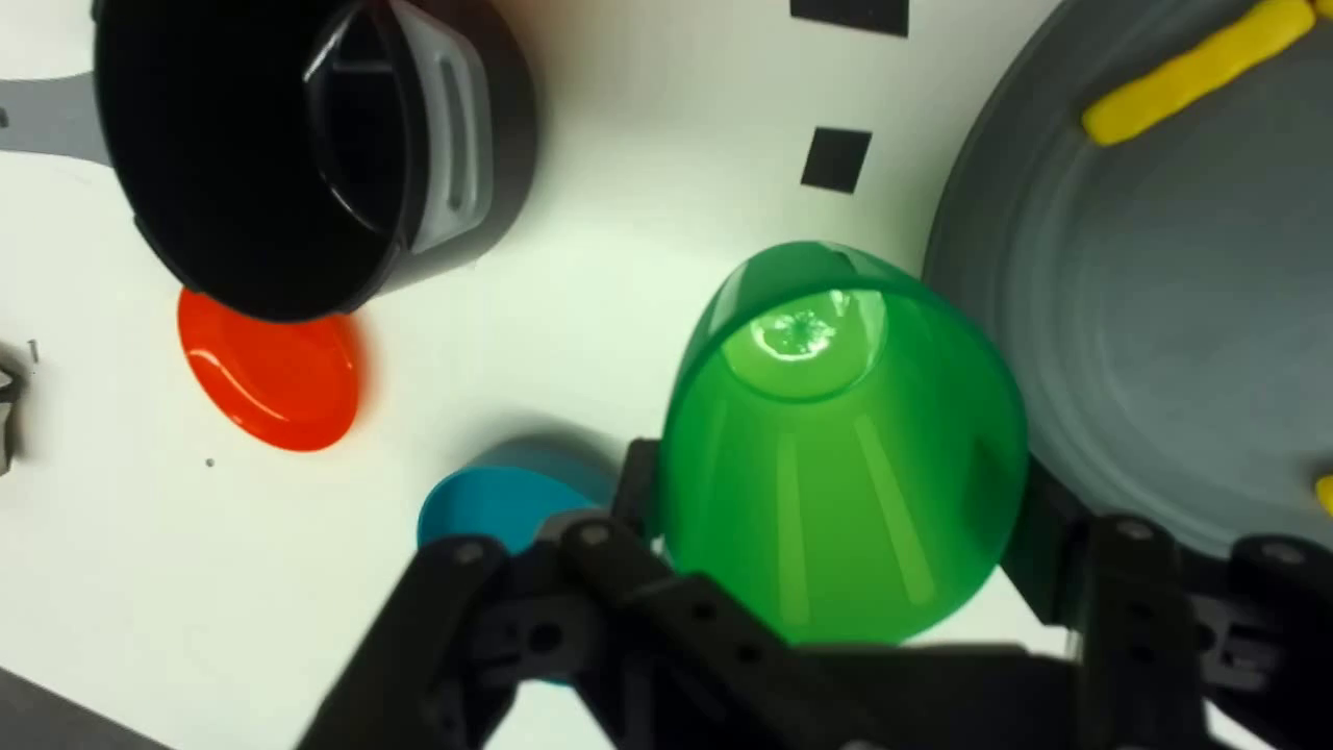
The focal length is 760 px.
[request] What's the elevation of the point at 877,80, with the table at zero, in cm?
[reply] About 0.0 centimetres.
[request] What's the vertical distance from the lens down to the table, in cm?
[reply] About 25.8 centimetres.
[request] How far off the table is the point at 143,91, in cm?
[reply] About 6.7 centimetres.
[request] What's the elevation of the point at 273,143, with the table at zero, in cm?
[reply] About 2.7 centimetres.
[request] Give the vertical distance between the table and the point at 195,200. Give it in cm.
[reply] About 6.6 centimetres.
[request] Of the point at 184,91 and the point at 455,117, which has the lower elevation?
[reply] The point at 184,91.
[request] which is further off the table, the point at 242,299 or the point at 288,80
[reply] The point at 242,299.
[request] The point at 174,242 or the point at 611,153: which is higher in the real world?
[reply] The point at 174,242.
